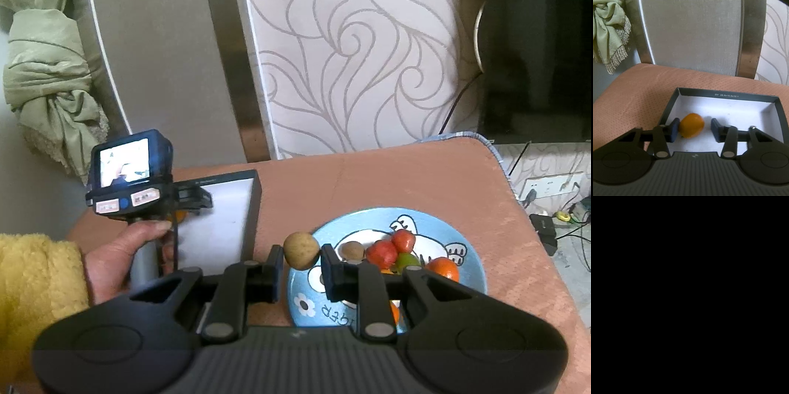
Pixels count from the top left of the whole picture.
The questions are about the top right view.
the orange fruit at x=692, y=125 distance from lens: 13.9cm
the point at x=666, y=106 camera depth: 15.9cm
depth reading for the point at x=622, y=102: 23.1cm
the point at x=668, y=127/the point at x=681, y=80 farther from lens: the point at x=681, y=80
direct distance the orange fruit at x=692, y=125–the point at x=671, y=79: 16.1cm
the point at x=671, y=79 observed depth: 27.0cm
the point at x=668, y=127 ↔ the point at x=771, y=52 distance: 35.4cm
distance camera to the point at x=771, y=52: 26.2cm
